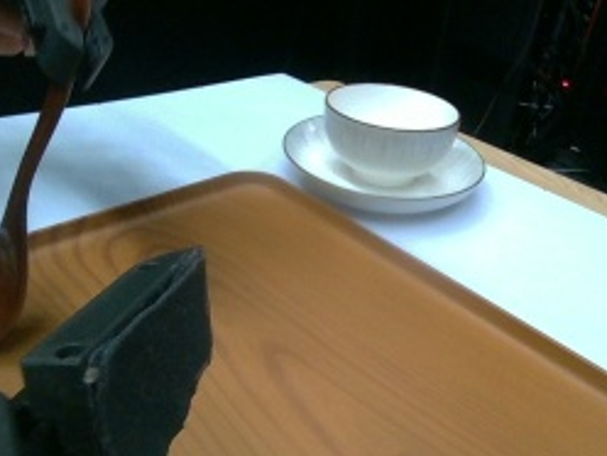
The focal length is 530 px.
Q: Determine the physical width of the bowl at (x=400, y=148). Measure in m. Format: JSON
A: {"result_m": 0.104}
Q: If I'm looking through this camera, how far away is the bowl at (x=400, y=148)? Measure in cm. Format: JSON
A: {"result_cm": 40.9}
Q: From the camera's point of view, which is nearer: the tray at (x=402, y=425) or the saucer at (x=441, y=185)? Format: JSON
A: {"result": "tray"}
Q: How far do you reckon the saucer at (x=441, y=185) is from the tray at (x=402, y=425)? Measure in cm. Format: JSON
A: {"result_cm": 24.7}
